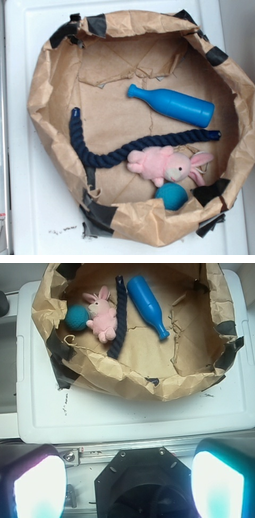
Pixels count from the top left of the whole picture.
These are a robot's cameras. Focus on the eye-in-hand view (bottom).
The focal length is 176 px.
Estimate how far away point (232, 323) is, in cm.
20.0
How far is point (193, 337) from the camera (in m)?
0.29
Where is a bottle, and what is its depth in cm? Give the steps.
Pixel: (147, 305)
Opposite edges: (131, 278), (166, 337)
Size in pixels = √((166 - 131)² + (337 - 278)²) = 69 px
Physical size ≈ 11.3 cm
Depth = focal length · physical size / size in pixels = 176 · 11.3 / 69 = 28.8 cm
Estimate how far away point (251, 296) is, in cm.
29.0
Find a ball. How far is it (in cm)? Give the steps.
Pixel: (76, 317)
Opposite edges: (73, 330), (81, 305)
Size in pixels = √((81 - 73)² + (330 - 305)²) = 26 px
Physical size ≈ 4.1 cm
Depth = focal length · physical size / size in pixels = 176 · 4.1 / 26 = 27.8 cm
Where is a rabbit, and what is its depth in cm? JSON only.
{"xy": [101, 314], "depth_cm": 26.7}
